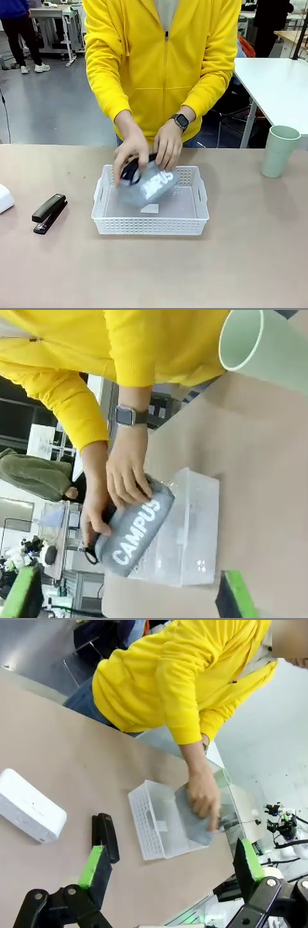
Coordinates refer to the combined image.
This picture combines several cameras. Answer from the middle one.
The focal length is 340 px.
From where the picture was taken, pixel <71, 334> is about 60.5 centimetres away.
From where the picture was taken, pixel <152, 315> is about 52.6 centimetres away.
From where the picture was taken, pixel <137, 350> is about 53.7 centimetres away.
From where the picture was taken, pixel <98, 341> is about 62.6 centimetres away.
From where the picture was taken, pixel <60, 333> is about 59.9 centimetres away.
